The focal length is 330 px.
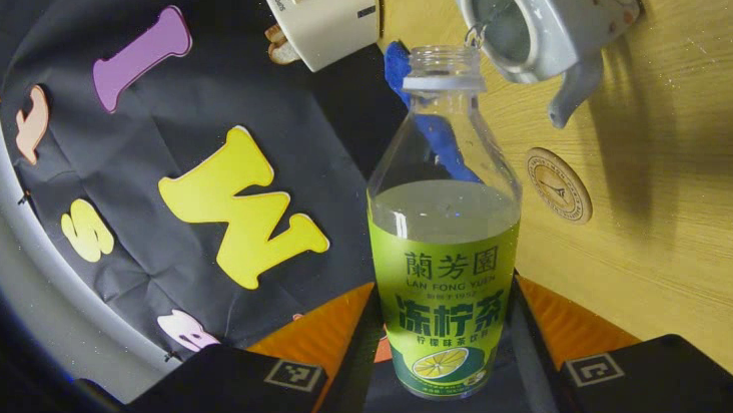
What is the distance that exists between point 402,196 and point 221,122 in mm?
591

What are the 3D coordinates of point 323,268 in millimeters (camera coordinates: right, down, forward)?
(-97, 154, 691)

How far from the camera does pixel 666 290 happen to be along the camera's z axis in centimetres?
20.7

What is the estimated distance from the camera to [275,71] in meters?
0.550

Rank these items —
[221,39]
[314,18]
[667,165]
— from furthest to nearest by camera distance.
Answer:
[221,39] → [314,18] → [667,165]

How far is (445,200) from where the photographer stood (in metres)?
0.101

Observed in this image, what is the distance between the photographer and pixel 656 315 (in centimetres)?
24.3

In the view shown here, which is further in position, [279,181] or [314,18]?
[279,181]

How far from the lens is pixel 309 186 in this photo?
62.0 centimetres

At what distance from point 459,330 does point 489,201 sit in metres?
0.059

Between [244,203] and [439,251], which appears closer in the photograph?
[439,251]

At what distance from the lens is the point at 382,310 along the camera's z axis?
0.450 feet

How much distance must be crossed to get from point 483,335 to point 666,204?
18.0 centimetres

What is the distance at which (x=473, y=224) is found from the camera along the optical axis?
0.099 metres

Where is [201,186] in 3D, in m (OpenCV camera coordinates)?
(-0.356, -0.031, 0.624)

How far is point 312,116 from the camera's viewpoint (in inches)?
22.63

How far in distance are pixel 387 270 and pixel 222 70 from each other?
619 millimetres

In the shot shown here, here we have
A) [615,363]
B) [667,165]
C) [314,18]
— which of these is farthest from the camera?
[314,18]

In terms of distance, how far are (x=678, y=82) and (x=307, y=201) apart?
0.607 meters

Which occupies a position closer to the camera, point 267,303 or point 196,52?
point 196,52

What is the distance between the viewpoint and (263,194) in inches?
24.71

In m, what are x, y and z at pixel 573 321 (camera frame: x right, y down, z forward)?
(0.071, 0.052, 0.093)

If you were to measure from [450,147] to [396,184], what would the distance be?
23mm
